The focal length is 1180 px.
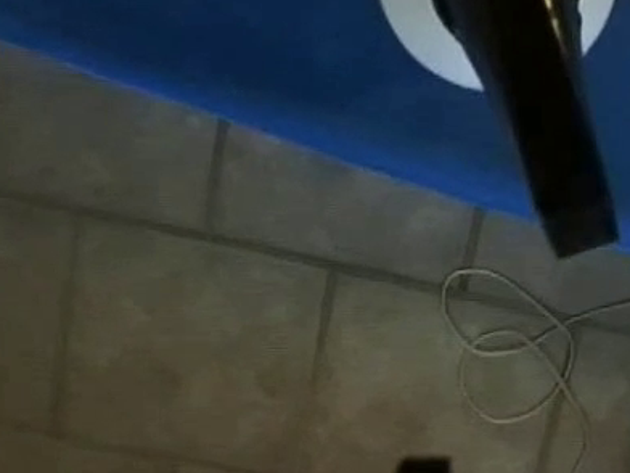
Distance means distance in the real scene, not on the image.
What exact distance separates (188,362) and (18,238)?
238 mm

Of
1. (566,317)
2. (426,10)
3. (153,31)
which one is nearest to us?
(426,10)

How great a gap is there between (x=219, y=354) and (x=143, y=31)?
1.037 meters

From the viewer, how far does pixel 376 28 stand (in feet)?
1.506

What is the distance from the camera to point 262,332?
1466 millimetres

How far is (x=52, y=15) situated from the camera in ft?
1.552

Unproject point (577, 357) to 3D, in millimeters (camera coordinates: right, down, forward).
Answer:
(322, 148, 1426)

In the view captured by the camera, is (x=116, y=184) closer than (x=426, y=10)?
No

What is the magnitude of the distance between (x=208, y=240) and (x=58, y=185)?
0.574 ft

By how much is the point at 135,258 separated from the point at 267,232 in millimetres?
159

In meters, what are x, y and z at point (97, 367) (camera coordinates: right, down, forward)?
(-0.259, 0.163, 1.510)

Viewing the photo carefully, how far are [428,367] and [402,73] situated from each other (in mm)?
1022

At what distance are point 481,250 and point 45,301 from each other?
521 millimetres

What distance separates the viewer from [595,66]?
1.491 ft

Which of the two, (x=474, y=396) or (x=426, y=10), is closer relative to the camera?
(x=426, y=10)

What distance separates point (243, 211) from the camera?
1424 millimetres

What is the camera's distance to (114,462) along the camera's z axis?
1.544 metres

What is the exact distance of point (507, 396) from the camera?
4.765 ft

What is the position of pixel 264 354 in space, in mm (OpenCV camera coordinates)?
(-59, 145, 1474)

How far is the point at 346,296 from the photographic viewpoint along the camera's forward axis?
1.439 meters

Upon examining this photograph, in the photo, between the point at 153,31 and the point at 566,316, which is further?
the point at 566,316

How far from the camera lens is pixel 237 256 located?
56.79 inches

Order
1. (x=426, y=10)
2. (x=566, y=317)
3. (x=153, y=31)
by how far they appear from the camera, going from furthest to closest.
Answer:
(x=566, y=317) → (x=153, y=31) → (x=426, y=10)
